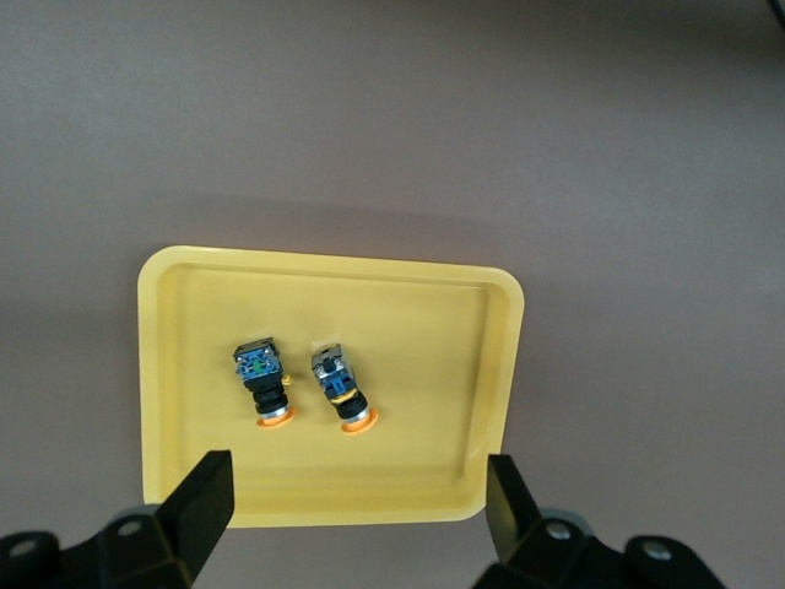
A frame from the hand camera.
axial distance tip to the tray located at (x=426, y=331) (millimeters) = 296
the tray located at (x=426, y=331) side-to-side offset (millimeters; count right as positive) = 43
